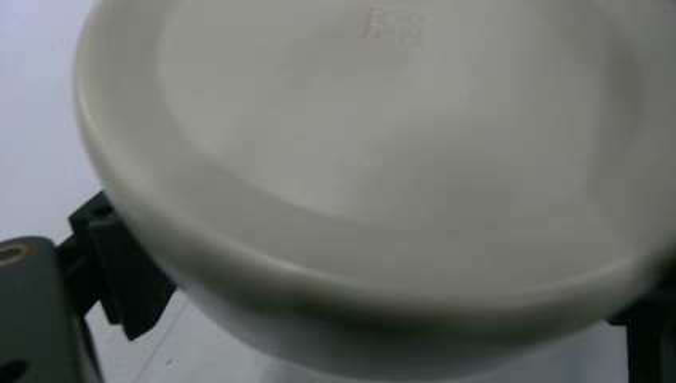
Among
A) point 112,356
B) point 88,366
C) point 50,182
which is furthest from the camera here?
point 50,182

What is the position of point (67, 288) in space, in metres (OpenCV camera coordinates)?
(-0.052, 0.019, 0.067)

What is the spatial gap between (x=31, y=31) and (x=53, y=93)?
0.078 m

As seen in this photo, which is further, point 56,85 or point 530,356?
point 56,85

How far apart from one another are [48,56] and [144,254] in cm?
26.5

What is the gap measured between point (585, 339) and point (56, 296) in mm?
206

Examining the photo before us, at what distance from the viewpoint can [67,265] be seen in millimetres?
75

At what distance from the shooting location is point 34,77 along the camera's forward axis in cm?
23.9

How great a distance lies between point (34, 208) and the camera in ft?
0.617

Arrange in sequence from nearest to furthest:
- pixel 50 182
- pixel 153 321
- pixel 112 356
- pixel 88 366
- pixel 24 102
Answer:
pixel 88 366, pixel 153 321, pixel 112 356, pixel 50 182, pixel 24 102

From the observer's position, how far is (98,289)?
0.079 m

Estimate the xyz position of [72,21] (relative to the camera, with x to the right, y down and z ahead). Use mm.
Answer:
(-210, -135, 273)

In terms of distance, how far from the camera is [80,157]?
20.6 cm

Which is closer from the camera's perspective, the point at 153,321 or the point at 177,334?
the point at 153,321

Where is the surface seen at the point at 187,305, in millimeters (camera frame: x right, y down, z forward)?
(-71, 55, 165)

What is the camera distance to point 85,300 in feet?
0.247

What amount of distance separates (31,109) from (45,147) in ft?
0.126

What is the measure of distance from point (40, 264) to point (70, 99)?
214 mm

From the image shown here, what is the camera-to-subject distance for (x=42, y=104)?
227 millimetres

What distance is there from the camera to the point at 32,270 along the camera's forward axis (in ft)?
0.221

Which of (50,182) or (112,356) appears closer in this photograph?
(112,356)

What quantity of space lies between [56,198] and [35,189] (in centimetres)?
1.5

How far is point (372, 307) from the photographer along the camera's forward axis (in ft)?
0.194
